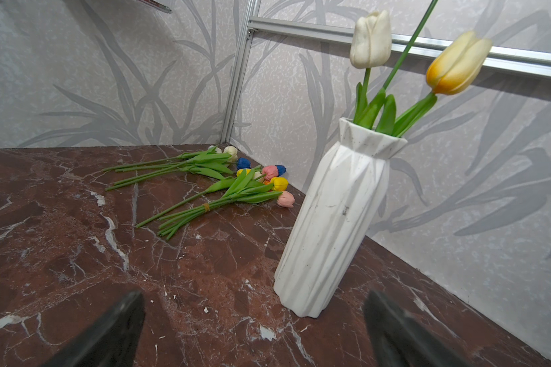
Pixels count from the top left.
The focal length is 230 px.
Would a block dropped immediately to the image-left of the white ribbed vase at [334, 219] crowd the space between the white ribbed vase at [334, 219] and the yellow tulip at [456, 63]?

no

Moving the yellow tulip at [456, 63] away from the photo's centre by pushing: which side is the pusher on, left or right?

left

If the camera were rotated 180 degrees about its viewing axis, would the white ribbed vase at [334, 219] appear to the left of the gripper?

yes

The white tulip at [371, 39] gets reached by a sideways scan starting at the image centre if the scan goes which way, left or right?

right

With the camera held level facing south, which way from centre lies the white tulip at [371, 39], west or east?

west

